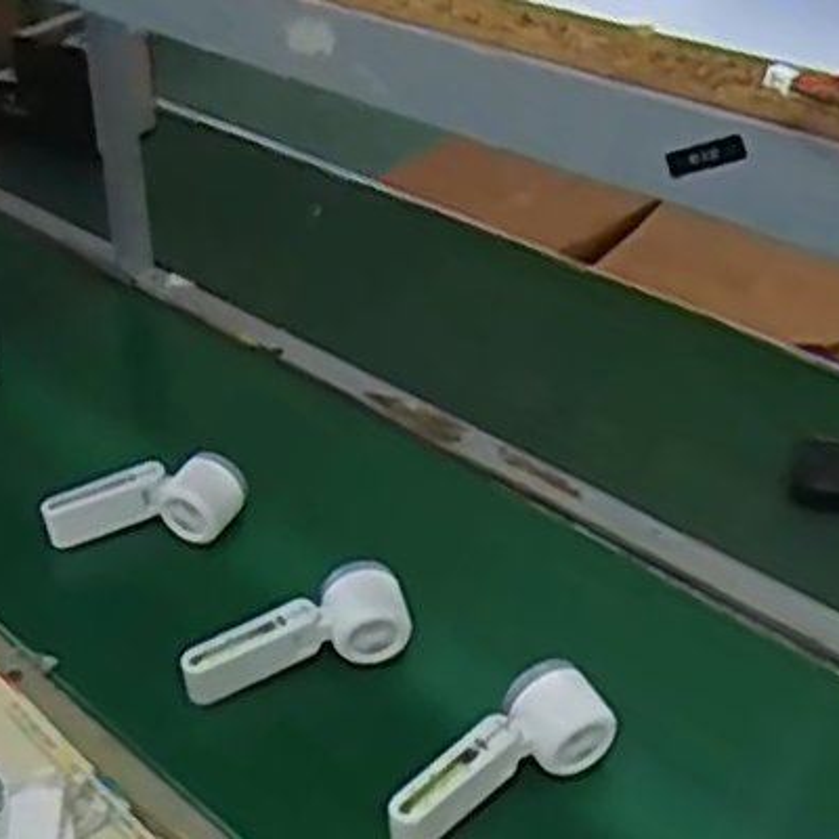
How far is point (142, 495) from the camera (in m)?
1.010
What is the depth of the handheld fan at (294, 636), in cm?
90.8
